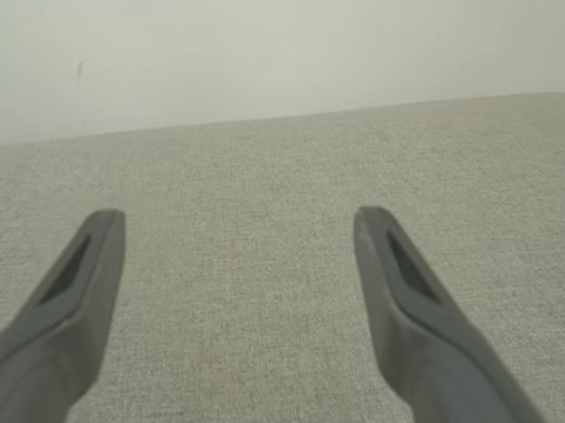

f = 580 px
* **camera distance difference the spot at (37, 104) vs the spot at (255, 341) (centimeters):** 30.0
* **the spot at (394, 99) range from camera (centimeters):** 55.8
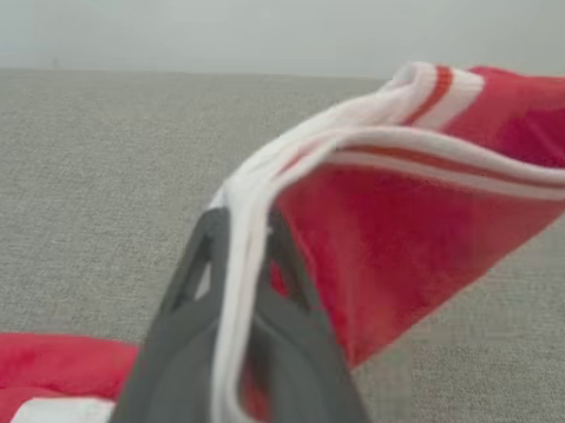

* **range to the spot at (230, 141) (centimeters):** 33.1
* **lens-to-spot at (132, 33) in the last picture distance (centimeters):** 54.6
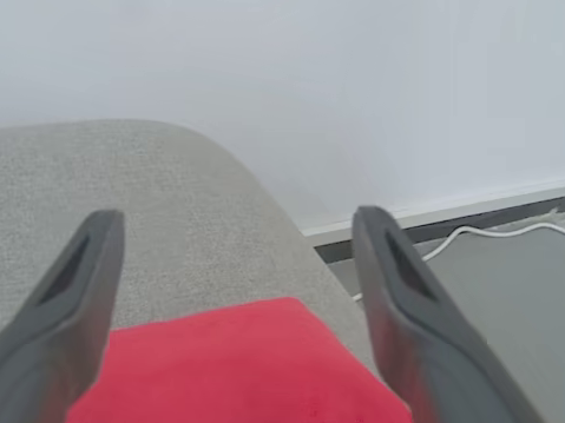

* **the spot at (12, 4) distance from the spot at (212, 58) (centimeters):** 18.7
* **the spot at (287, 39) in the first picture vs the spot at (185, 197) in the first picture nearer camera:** spot at (185, 197) in the first picture
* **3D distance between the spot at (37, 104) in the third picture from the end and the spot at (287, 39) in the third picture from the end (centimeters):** 24.1
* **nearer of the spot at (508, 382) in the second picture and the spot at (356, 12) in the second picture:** spot at (508, 382) in the second picture
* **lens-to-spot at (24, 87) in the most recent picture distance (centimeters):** 48.8
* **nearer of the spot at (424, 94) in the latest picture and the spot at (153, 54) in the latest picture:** spot at (153, 54) in the latest picture
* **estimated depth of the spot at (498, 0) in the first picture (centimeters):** 51.3
